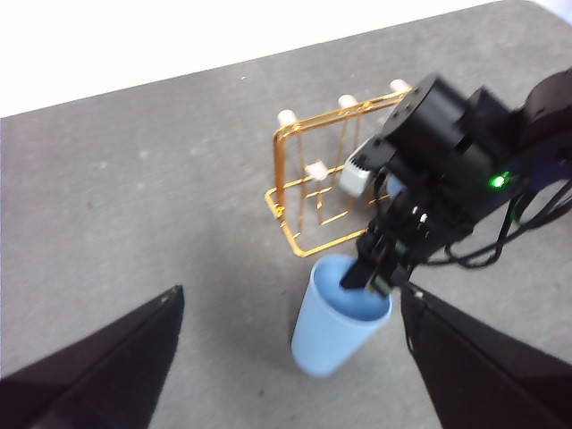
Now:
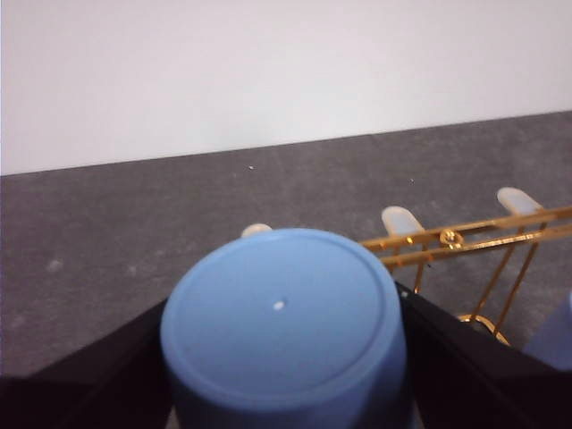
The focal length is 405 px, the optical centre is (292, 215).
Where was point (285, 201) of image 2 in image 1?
[270, 100]
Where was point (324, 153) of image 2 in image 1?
[289, 61]
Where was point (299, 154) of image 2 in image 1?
[271, 63]
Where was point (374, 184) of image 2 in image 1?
[329, 81]
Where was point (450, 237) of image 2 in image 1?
[375, 105]
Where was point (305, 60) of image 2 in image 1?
out of view
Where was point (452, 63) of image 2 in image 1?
out of view
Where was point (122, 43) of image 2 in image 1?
out of view
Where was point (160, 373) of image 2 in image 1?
on the gripper
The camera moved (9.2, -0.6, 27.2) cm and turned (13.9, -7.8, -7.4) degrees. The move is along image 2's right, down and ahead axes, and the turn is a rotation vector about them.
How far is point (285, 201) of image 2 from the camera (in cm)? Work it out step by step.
Same point in image 1: (270, 100)
Lens distortion: small
Without the rotation = (270, 100) rotated by (-13.9, 7.8, 7.4) degrees = (333, 203)
Disparity in x = 333 − 285 = 48 px
Pixels from centre = 333 − 292 = 41 px
Depth = (focal length × move right − pixels from centre × move ahead) / disparity = (405 × 9.2 − 41 × 27.2) / 48 = (3726 − 1115.2) / 48 = 2610.8 / 48 = 54.4 cm
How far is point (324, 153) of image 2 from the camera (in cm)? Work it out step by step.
Same point in image 1: (289, 61)
Lens distortion: small
Without the rotation = (289, 61) rotated by (-13.9, 7.8, 7.4) degrees = (356, 169)
Disparity in x = 356 − 324 = 32 px
Pixels from centre = 356 − 292 = 64 px
Depth = (focal length × move right − pixels from centre × move ahead) / disparity = (405 × 9.2 − 64 × 27.2) / 32 = (3726 − 1740.8) / 32 = 1985.2 / 32 = 62.0 cm
